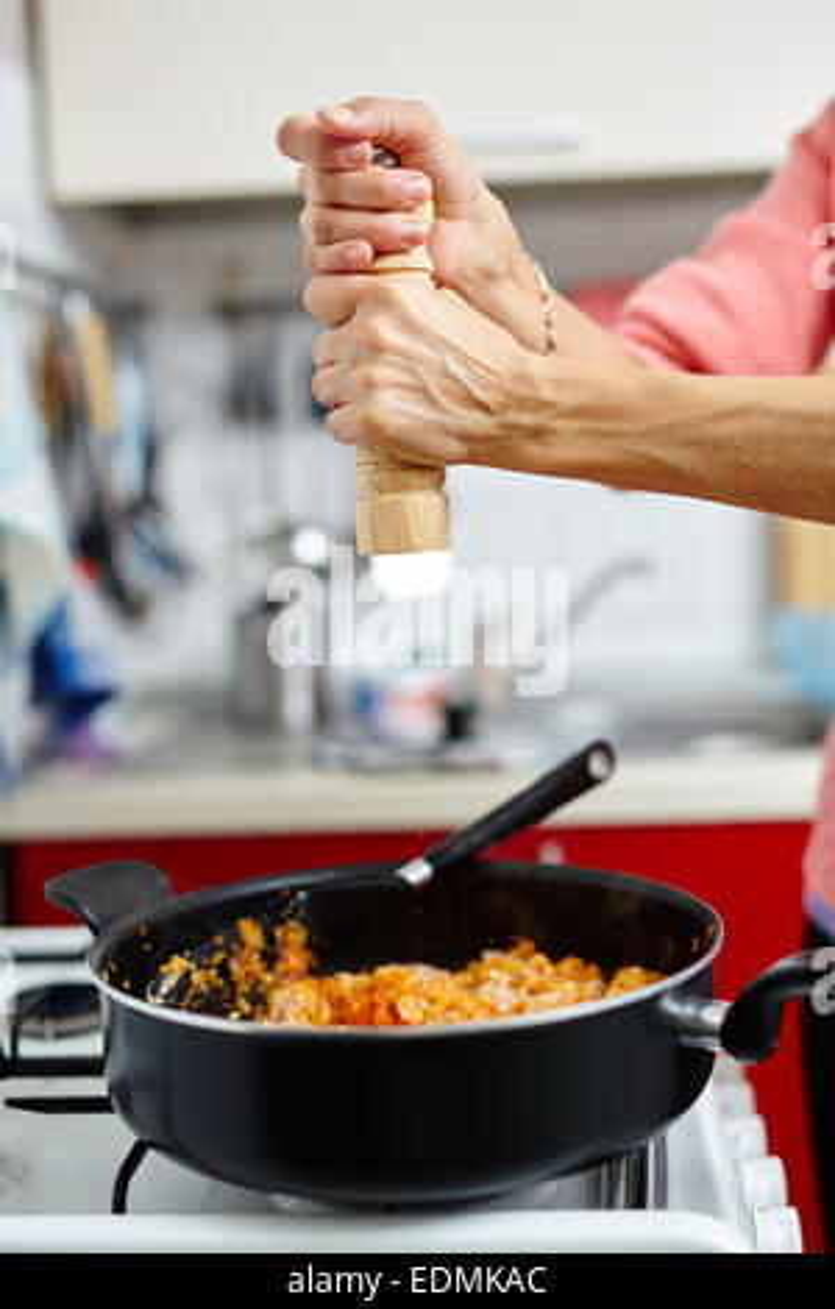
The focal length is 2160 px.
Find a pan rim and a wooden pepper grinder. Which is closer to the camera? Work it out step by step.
Pan rim: pixel (416, 1029), depth ≈ 95.4 cm
Wooden pepper grinder: pixel (393, 483), depth ≈ 105.3 cm
Depths: 95.4 < 105.3
Closer: pan rim
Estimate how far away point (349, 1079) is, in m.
0.960
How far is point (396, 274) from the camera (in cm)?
105.6
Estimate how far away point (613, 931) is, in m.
1.183
